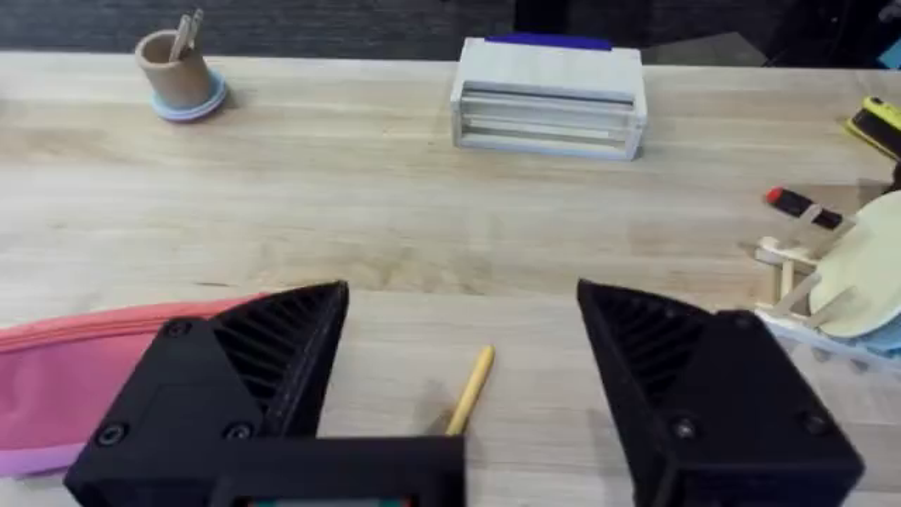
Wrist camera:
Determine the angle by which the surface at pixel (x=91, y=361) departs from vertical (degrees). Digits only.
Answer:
68
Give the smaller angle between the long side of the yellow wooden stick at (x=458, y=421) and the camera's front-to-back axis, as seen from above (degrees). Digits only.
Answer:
28
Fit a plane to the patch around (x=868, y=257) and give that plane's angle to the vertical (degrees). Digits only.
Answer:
21
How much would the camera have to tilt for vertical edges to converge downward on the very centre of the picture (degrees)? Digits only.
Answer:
33
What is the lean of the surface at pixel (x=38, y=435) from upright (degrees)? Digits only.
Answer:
44
